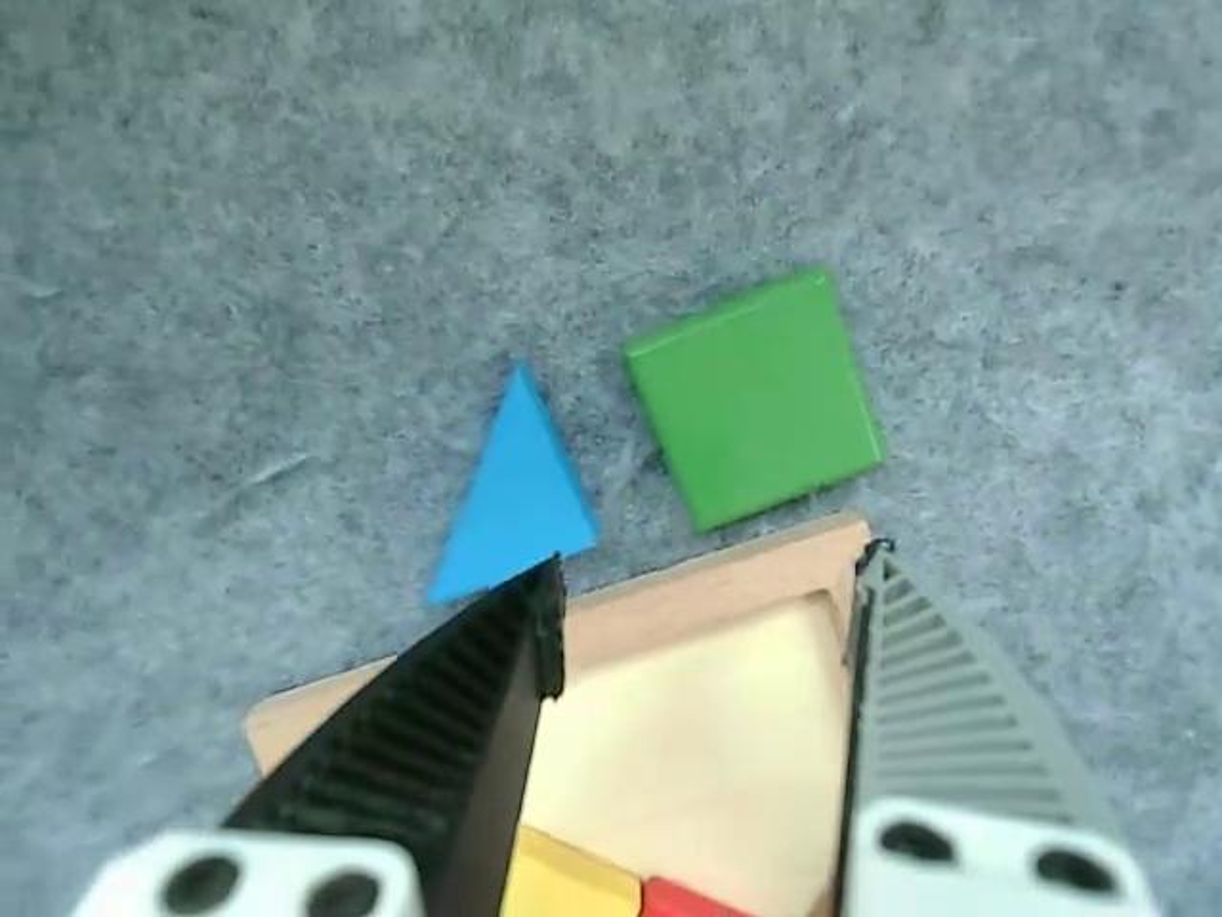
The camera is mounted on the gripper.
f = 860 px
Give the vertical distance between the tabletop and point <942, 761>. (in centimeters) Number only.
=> 7.9
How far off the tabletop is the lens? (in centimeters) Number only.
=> 15.3
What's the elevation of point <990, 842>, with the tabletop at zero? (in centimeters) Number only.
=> 8.9
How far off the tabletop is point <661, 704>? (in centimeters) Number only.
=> 0.0
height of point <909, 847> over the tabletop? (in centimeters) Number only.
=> 8.9
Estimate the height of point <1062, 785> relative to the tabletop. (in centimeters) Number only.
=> 8.3
